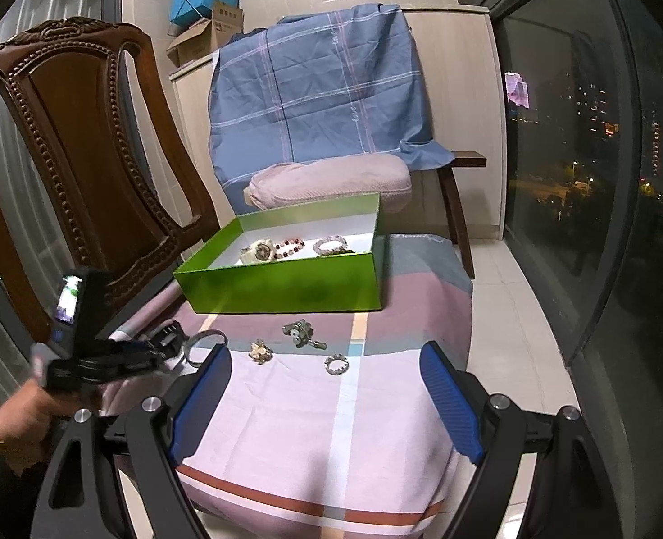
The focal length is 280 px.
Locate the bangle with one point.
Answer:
[206,345]

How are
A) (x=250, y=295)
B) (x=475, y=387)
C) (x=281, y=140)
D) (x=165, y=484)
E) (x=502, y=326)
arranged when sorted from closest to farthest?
(x=165, y=484), (x=475, y=387), (x=250, y=295), (x=502, y=326), (x=281, y=140)

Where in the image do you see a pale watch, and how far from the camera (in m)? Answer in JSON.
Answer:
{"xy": [260, 253], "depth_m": 0.449}

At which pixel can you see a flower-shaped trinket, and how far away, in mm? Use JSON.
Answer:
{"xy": [260, 352], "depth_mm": 270}

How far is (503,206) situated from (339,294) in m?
1.16

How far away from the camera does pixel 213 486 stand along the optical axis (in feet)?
0.51

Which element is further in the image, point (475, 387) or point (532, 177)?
point (532, 177)

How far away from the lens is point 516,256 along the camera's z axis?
1.03 m

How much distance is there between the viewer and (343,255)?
0.905ft

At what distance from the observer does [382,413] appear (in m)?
0.20

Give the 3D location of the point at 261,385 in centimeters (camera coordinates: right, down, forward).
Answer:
(-6.8, 11.1, 24.5)

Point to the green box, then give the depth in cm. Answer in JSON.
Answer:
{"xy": [287, 286], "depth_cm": 31.1}

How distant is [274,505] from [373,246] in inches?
9.97

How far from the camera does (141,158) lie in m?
1.11

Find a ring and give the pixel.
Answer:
[337, 365]

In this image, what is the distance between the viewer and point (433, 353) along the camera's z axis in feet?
0.33

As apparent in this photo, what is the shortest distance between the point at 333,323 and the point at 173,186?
1.33 metres

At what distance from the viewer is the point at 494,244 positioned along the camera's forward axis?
1174 millimetres

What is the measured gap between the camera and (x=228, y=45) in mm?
909

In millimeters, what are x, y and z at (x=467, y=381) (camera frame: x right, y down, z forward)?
(46, 38, 80)

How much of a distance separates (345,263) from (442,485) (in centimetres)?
22.1

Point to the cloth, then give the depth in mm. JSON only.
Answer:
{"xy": [332, 453], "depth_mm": 175}

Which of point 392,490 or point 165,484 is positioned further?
point 392,490
